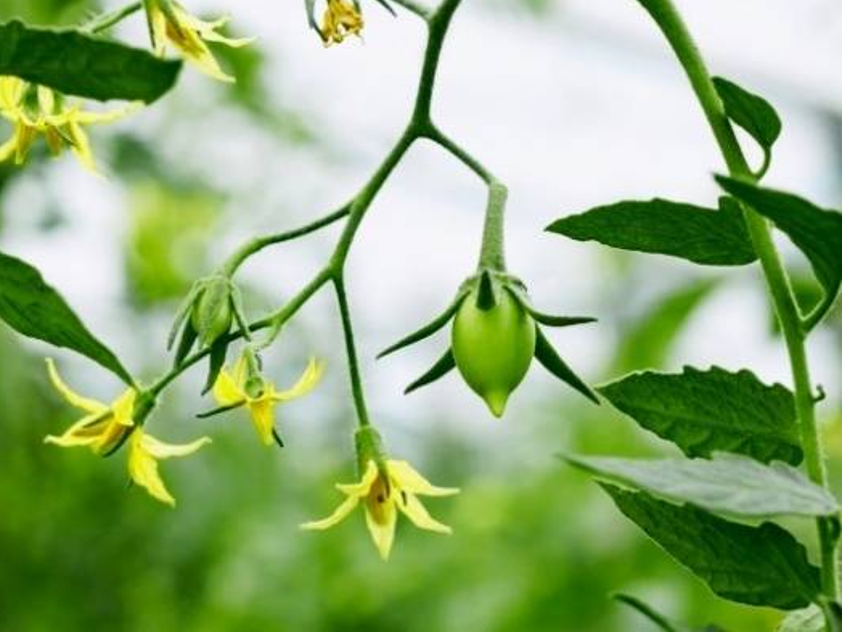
the yellow petal at (147,470) real width - 0.4 centimetres.
the young fruit at (494,346) est. width - 1.2 centimetres.
longest extent of the yellow petal at (147,470) - 1.2 centimetres.
viewer distance to the young fruit at (494,346) - 38.9 centimetres.
object length the young fruit at (494,346) - 1.8 centimetres.
camera-nearest of the yellow petal at (147,470) and the green leaf at (719,484) - The green leaf.
